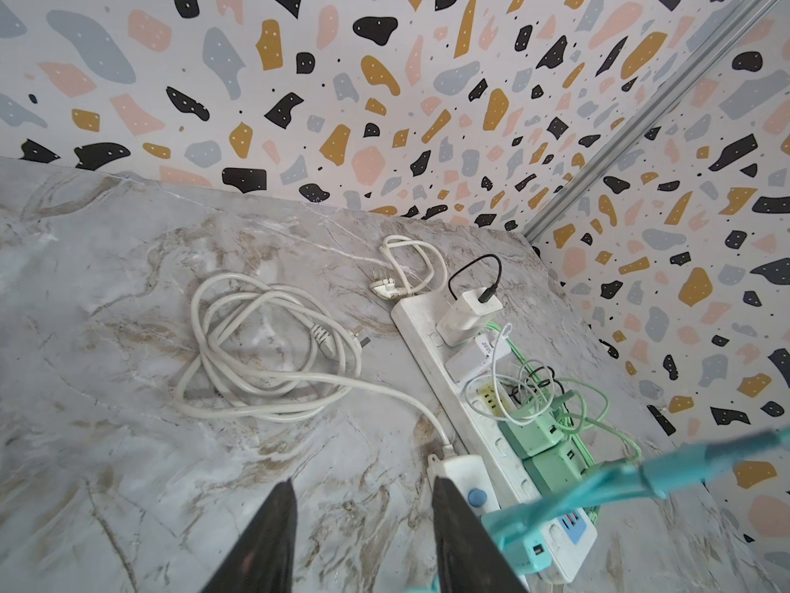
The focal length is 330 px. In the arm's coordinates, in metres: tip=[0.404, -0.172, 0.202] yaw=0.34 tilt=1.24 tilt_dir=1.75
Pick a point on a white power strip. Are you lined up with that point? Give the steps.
White power strip: at (416, 312)
Going straight down, the gripper lands at: (245, 571)
Gap right in the image ≈ 0.139 m
Gap up in the image ≈ 0.237 m
Image right, in the arm's axes = (cos(yaw), sin(yaw)) = (cos(0.34), sin(0.34)) = (0.943, 0.333)
Image up, in the arm's axes = (-sin(yaw), cos(yaw)) = (-0.333, 0.943)
Move = gap right · image right + gap up · image up = 0.139 · (0.943, 0.333) + 0.237 · (-0.333, 0.943) = (0.052, 0.270) m
Goal = tip + move = (0.404, -0.172) + (0.052, 0.270) = (0.456, 0.098) m
Distance to move = √(0.052² + 0.270²) = 0.275 m
Lined up (within 0.02 m)? 0.275 ≥ 0.02, so no
